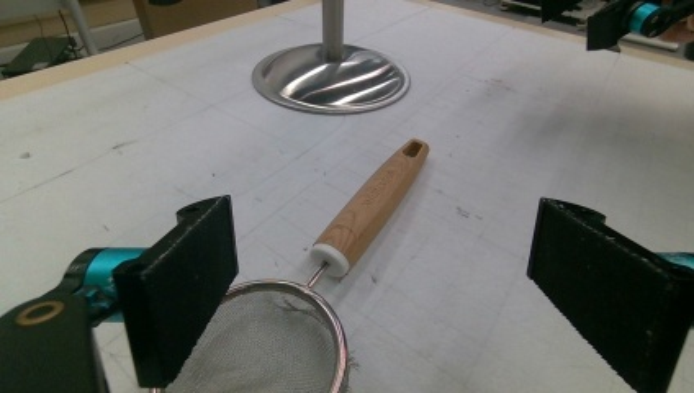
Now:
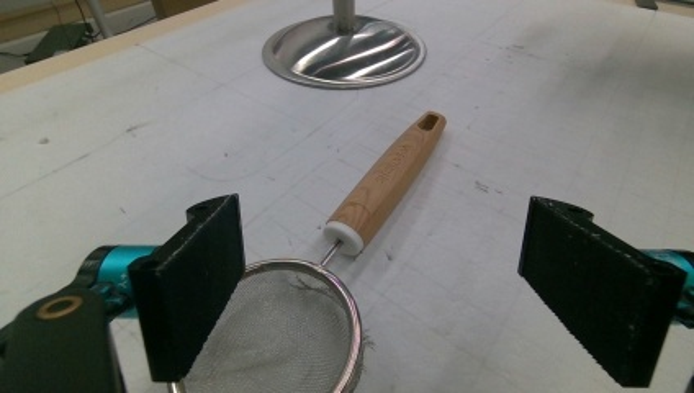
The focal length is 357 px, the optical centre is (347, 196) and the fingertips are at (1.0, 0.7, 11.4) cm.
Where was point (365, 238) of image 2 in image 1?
[351, 260]
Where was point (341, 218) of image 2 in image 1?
[328, 240]
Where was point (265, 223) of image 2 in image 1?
[252, 244]
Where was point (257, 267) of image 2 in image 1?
[242, 288]
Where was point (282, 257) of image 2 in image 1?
[268, 278]
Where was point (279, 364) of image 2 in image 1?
[263, 386]
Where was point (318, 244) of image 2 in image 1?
[304, 266]
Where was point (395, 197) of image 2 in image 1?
[380, 220]
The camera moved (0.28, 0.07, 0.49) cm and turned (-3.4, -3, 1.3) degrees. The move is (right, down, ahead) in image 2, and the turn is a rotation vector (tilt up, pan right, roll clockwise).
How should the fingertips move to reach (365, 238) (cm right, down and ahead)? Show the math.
Same point in image 1: (351, 260)
Lens distortion: small
With the camera's turn undone = (351, 260) rotated by (3.4, 3, -1.3) degrees = (371, 238)
Shift in x = 371 - 365 = 6 px, too small to triangulate
Depth by eye: about 16.2 cm
Right of the camera = (x - centre x) * depth / focal length = (365 - 347) * 16.2 / 357 = 0.8 cm
Down from the camera = (y - centre y) * depth / focal length = (238 - 196) * 16.2 / 357 = 1.9 cm
From the fingertips = (right, down, depth) - fingertips = (0.8, 1.9, 16.2) - (1.0, 0.7, 11.4) = (-0.2, 1.2, 4.8) cm
Between the fingers? no
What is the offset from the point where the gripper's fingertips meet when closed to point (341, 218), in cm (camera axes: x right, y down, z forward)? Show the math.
Same point in image 1: (328, 240)
Lens distortion: small
With the camera's turn undone = (328, 240) rotated by (3.4, 3, -1.3) degrees = (348, 219)
Shift in x = 348 - 341 = 7 px, too small to triangulate
Depth by eye: about 16.3 cm
Right of the camera = (x - centre x) * depth / focal length = (341 - 347) * 16.3 / 357 = -0.3 cm
Down from the camera = (y - centre y) * depth / focal length = (218 - 196) * 16.3 / 357 = 1.0 cm
From the fingertips = (right, down, depth) - fingertips = (-0.3, 1.0, 16.3) - (1.0, 0.7, 11.4) = (-1.3, 0.3, 4.9) cm
Between the fingers? no
